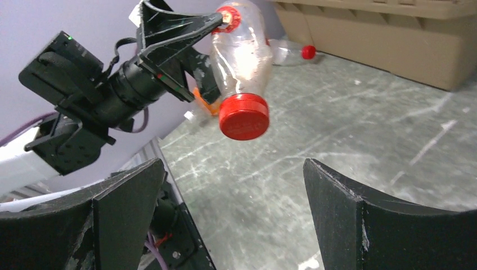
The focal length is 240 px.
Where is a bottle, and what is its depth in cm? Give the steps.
Location: (241, 53)
Edges: (212, 70), (270, 70)
Size in the image = 270 - 212 = 58 px
Real size ≈ 5.0 cm
Distance from the camera = focal length · real size / size in the image = 240 · 5.0 / 58 = 20.7 cm
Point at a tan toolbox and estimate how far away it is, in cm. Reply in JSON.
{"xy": [408, 36], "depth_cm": 36.9}
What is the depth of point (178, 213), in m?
0.49
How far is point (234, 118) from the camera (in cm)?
18.1
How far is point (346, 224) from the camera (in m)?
0.09
